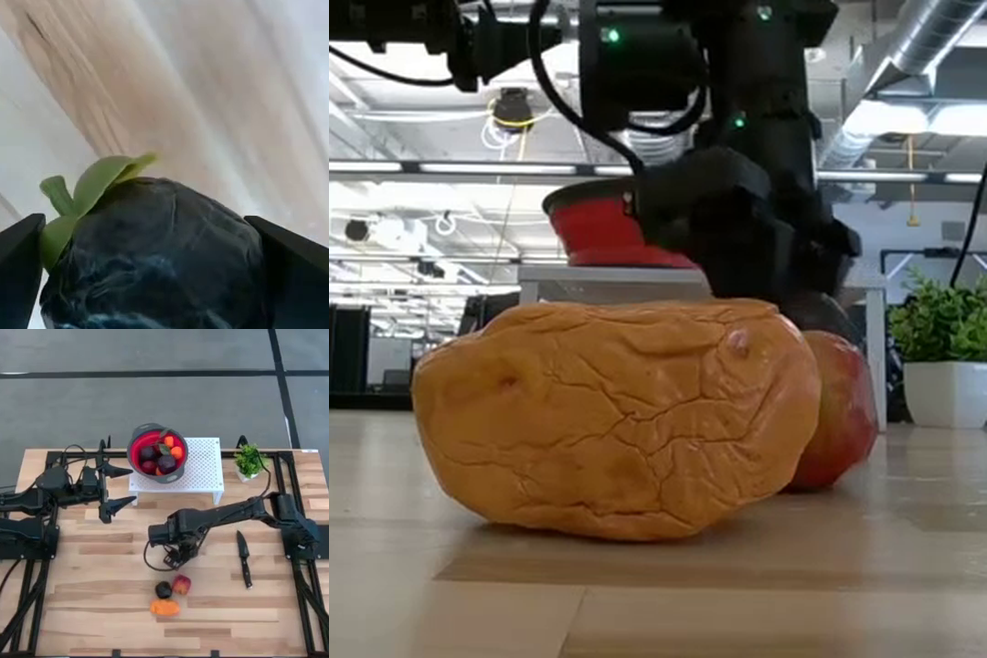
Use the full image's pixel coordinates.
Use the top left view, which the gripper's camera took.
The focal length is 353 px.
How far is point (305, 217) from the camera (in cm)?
15.7
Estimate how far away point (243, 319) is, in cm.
7.6
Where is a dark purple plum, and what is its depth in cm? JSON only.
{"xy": [155, 259], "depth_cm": 7.7}
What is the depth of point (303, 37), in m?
0.126
